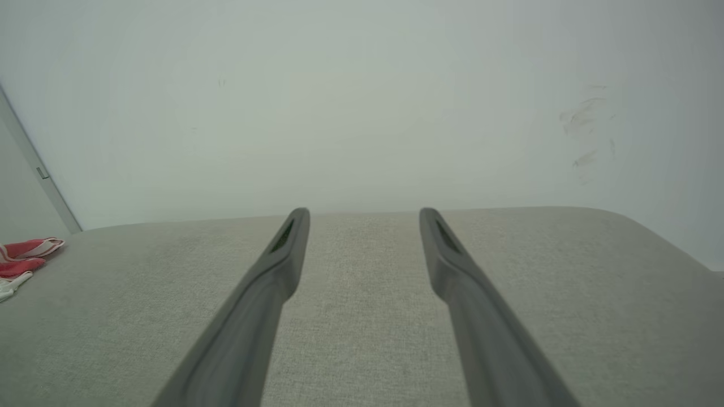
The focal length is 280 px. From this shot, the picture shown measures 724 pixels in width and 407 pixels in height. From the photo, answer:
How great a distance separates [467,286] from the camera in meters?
0.071

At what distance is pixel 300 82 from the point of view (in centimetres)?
56.8

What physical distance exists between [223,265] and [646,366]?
0.437 meters

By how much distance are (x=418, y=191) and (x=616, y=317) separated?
0.425 m

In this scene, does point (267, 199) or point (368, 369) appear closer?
point (368, 369)

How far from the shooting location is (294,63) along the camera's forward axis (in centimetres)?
55.4

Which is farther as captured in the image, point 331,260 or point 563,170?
point 563,170

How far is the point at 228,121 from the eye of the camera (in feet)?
2.038

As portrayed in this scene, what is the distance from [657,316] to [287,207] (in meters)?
0.646

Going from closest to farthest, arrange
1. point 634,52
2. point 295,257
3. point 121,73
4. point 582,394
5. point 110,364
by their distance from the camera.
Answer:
1. point 295,257
2. point 582,394
3. point 110,364
4. point 634,52
5. point 121,73

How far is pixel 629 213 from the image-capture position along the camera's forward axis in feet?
1.918

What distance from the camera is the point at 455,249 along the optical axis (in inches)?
3.29

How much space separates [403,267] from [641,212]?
0.627 metres

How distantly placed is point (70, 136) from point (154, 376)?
2.692 feet

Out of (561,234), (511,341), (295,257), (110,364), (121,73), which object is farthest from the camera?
(121,73)

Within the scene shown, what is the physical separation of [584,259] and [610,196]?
1.307 ft

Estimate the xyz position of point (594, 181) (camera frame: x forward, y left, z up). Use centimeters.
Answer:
(56.9, -49.5, 4.2)

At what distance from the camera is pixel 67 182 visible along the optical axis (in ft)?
2.487

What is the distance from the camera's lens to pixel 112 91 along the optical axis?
24.77 inches

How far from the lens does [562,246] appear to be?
1.095 feet

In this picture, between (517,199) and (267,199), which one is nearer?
(517,199)

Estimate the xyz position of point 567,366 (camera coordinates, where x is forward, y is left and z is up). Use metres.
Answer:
(0.203, -0.158, -0.127)

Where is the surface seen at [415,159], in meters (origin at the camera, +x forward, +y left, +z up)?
(0.600, -0.119, 0.092)
